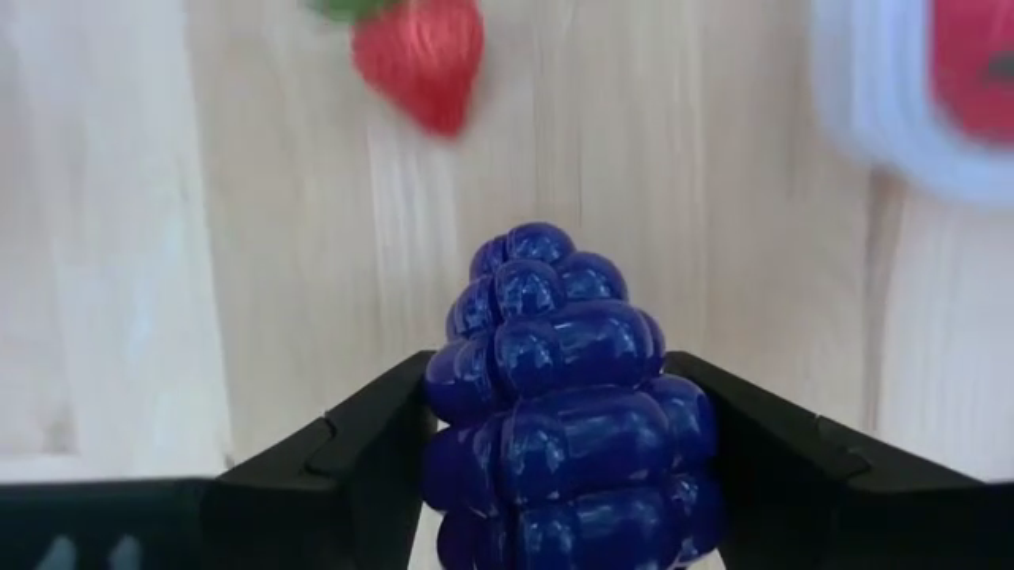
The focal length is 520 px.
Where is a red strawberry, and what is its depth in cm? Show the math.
Location: (417, 46)
Endpoints: (357, 68), (477, 68)
Apparent size = 477 - 357 = 120 px
Physical size ≈ 2.8 cm
Depth = focal length × physical size / apparent size = 520 × 2.8 / 120 = 12.1 cm
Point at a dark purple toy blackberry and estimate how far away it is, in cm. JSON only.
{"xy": [567, 482], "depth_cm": 7.1}
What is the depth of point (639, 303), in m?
0.147
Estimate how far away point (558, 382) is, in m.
0.080
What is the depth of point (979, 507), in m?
0.042
